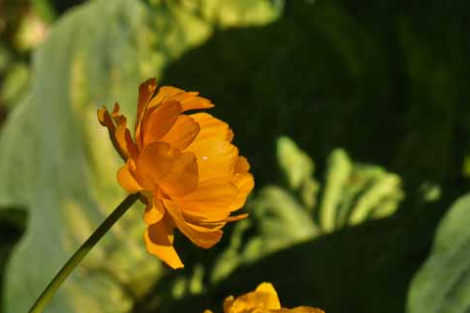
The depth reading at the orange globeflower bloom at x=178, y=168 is seventeen inches.
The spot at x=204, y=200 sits seventeen inches from the camera.
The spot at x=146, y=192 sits seventeen inches from the camera.
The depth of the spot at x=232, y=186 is seventeen inches.
